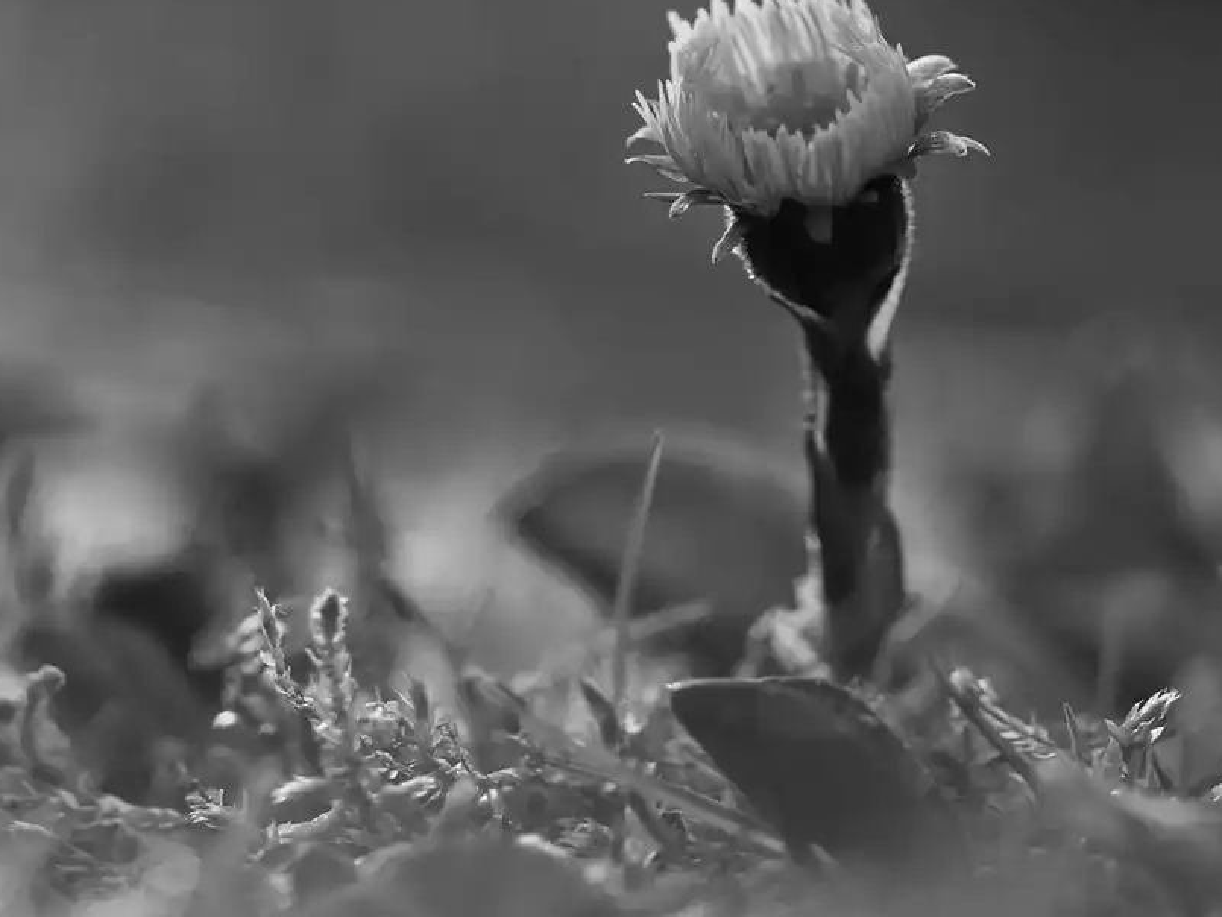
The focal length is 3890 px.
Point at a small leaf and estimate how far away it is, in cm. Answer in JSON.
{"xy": [682, 539], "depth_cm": 28.3}
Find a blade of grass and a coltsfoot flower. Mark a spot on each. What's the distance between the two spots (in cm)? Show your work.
Blade of grass: at (632, 571), depth ≈ 23.6 cm
Coltsfoot flower: at (791, 105), depth ≈ 23.4 cm
Difference across the image ≈ 3.0 cm
Depth difference = 23.6 - 23.4 = 0.2 cm
Distance = √(difference across the image² + depth difference²) = √(3.0² + 0.2²) = 3.0 cm
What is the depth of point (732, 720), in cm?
21.1
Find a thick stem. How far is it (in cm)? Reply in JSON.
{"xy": [847, 397], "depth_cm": 24.9}
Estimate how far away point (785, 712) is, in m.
0.21
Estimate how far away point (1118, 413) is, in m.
0.32
